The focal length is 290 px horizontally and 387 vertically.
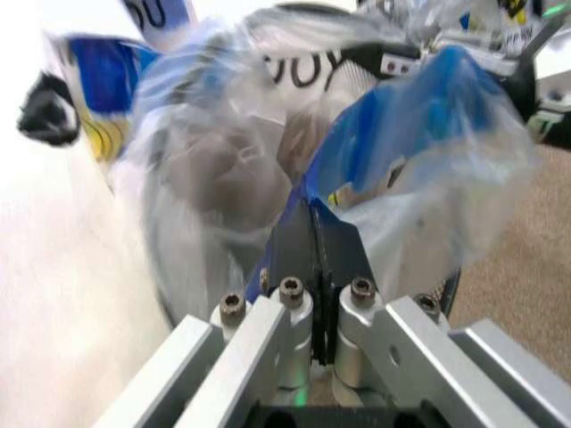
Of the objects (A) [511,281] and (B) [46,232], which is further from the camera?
(A) [511,281]

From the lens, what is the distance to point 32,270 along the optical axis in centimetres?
37.1

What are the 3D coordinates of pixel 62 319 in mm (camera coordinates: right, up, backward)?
(-316, -107, -407)

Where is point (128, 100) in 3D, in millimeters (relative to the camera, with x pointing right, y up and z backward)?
(-186, 106, -342)

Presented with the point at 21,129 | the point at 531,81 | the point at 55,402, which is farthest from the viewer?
the point at 55,402

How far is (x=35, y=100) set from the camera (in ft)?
1.09

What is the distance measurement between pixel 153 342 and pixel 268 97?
434 millimetres

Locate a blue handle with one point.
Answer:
(393, 135)

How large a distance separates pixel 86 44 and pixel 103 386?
1.284 feet

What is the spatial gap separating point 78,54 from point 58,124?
0.08 meters

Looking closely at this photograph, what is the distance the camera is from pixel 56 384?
42.3 centimetres

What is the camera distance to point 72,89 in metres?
0.34

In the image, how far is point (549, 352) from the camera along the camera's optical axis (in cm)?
40.1

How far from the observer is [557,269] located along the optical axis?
0.46 meters

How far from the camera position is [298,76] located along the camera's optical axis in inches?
8.75

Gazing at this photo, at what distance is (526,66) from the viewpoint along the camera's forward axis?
18.3 cm

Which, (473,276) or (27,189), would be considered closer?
(27,189)

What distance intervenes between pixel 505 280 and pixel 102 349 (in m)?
0.66
